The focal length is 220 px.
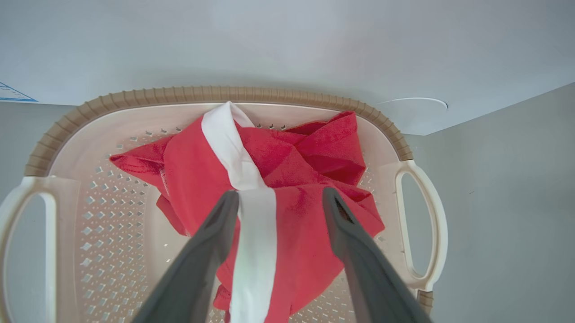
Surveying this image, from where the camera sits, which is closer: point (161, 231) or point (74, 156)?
point (74, 156)

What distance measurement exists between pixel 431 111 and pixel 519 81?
0.283 ft

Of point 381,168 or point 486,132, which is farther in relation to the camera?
point 486,132

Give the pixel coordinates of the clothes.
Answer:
[305,157]

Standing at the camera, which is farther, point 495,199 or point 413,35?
point 495,199

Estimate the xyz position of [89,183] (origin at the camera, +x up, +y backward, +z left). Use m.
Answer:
(-0.023, -0.172, 0.159)

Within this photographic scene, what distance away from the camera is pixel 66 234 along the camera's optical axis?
15.6 centimetres

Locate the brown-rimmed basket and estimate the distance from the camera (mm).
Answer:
(202, 93), 170 mm

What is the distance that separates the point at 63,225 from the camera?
0.154 metres

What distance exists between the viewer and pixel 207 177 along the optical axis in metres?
0.156

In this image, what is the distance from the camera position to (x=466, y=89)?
215mm

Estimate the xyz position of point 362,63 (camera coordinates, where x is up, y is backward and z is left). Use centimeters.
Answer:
(7.0, -16.5, -5.7)

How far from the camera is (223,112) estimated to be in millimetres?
164

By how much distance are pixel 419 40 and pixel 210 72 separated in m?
0.149

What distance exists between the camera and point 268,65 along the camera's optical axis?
16.4cm

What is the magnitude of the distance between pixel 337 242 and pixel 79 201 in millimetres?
201

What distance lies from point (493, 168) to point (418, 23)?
42.8 centimetres

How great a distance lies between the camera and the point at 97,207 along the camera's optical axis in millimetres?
184

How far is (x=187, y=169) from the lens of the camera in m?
0.161
